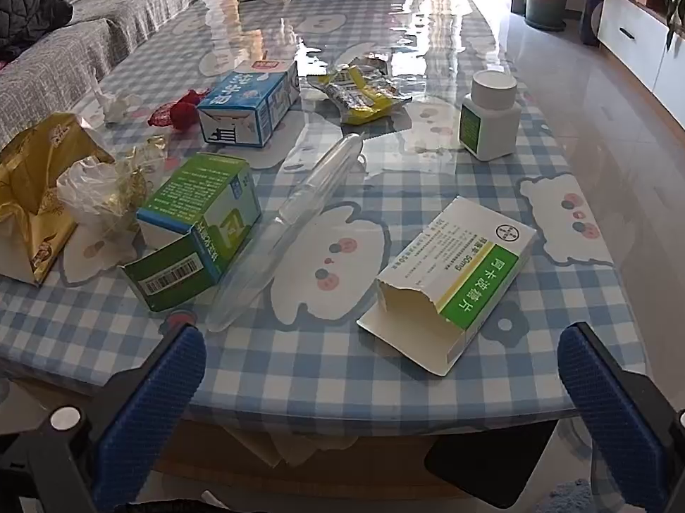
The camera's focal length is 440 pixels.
<question>With the white-capped bottle as reference, answer right or left: where is the gold wrapper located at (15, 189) in the image?</question>
<answer>left</answer>
<question>The gold wrapper is the goal: which vertical direction on screen gets the white-capped bottle there?</question>
<answer>down</answer>
<question>is a 0.03 meters opening between the fingers wide enough for the white-capped bottle? Write 1 for yes and 0 for no.</question>
<answer>0</answer>
